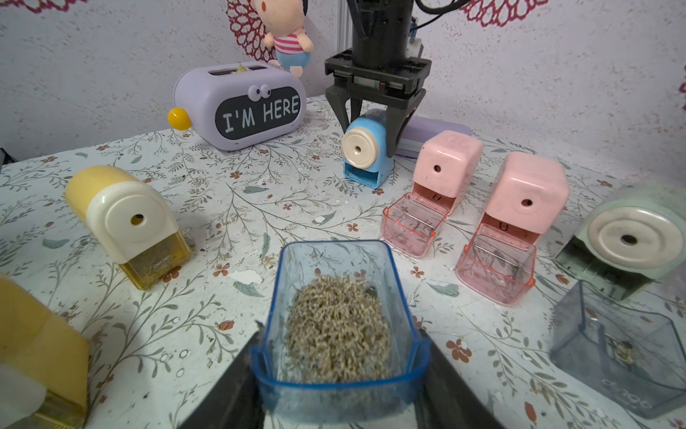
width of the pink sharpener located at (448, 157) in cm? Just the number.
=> 5.5
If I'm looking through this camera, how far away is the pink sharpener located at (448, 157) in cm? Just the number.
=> 25.3
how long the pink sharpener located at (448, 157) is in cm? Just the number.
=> 14.7
